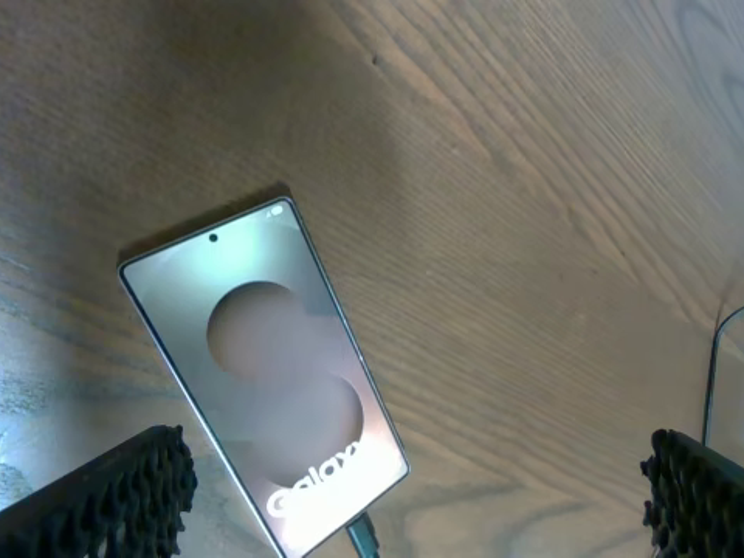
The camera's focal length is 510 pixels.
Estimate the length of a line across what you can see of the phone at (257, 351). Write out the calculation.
Actual size ≈ 15.8 cm
Edges: (203, 230), (337, 527)
Apparent size = √((337 - 203)² + (527 - 230)²) = 326 px
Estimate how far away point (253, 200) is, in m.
0.232
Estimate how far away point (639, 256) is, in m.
0.419
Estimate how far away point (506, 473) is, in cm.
33.5
